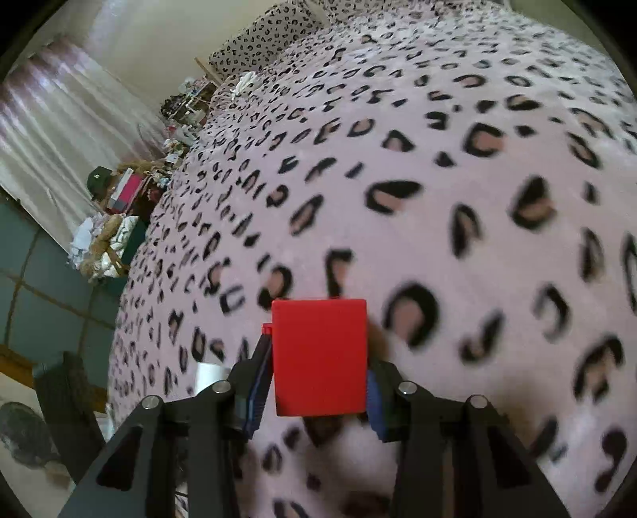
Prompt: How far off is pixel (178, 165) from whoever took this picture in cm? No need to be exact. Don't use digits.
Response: one hundred forty-two centimetres

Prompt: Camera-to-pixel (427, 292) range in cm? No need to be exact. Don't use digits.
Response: twelve centimetres

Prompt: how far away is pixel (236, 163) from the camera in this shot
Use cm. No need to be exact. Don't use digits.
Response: thirty-six centimetres

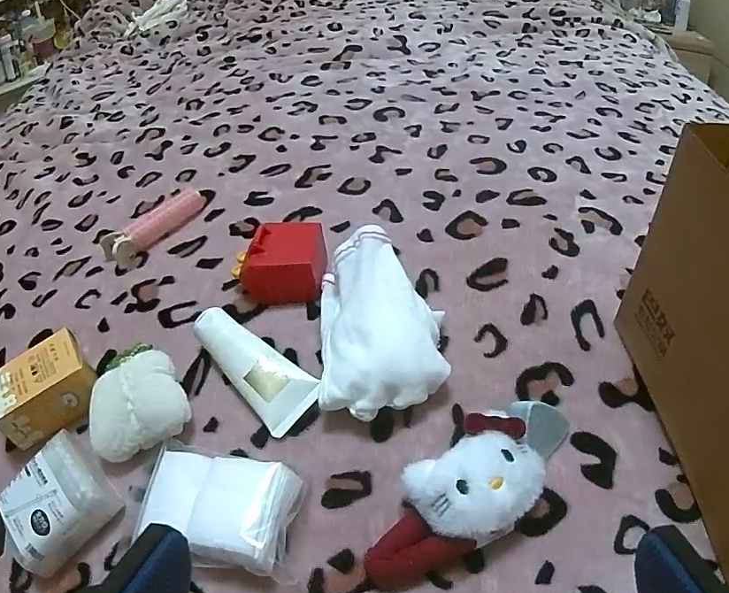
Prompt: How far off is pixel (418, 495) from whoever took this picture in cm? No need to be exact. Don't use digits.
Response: twenty-seven centimetres

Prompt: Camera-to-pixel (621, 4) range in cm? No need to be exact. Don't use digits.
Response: one hundred fifty-six centimetres

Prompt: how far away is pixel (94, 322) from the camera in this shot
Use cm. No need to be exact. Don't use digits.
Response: forty-one centimetres

